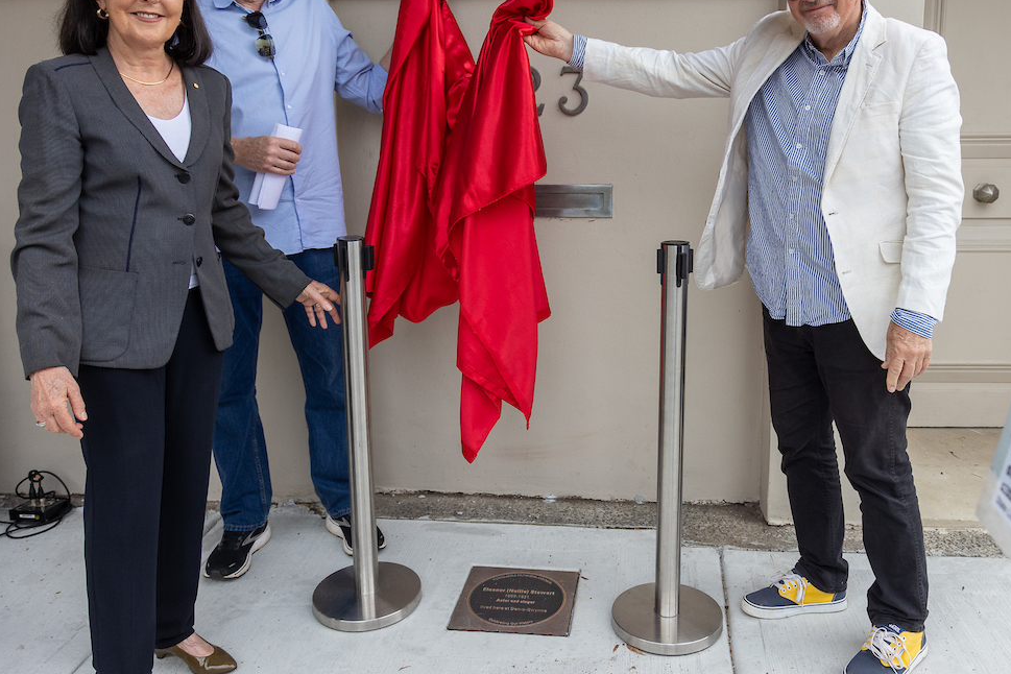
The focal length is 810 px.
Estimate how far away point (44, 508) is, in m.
3.133
